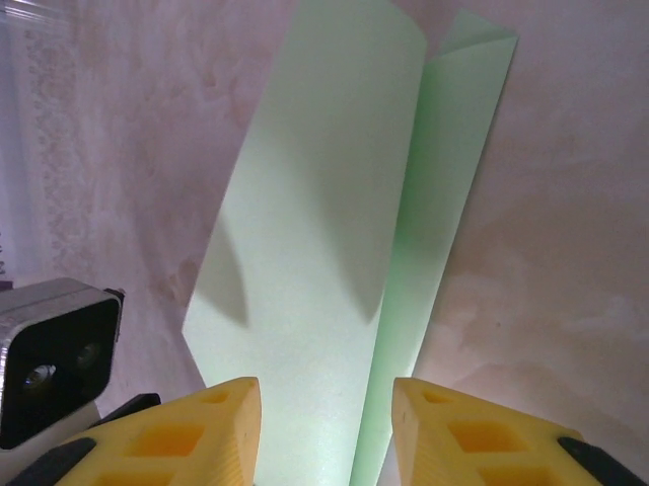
Between the spot at (90, 398) and the spot at (387, 342), the one that comes first in depth is the spot at (387, 342).
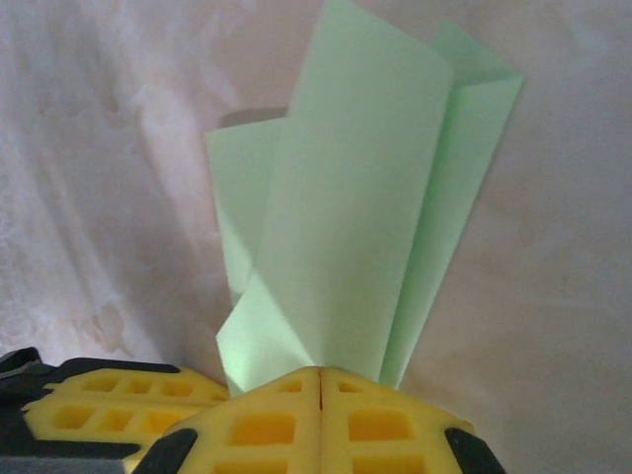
Between the spot at (43, 244) and the spot at (583, 429), the one that comes first in depth is the spot at (583, 429).
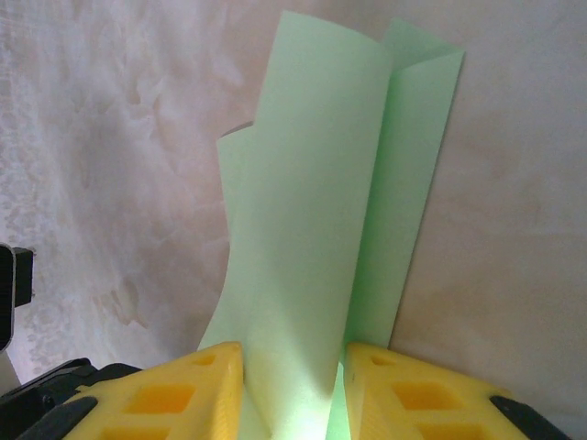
Between the spot at (137, 193) and the spot at (230, 82), the one that comes first in depth is the spot at (230, 82).
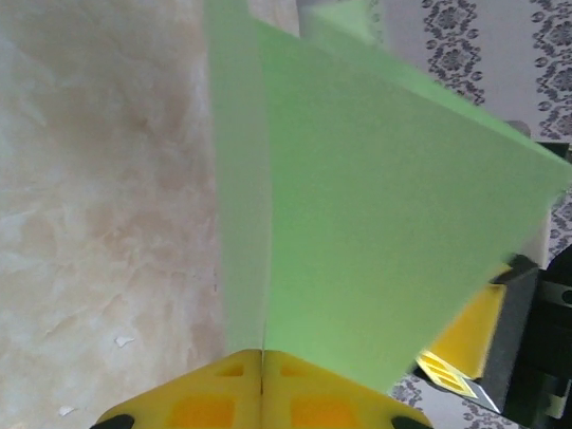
Between the spot at (36, 45) and the spot at (416, 48), the one that comes first in depth is the spot at (36, 45).
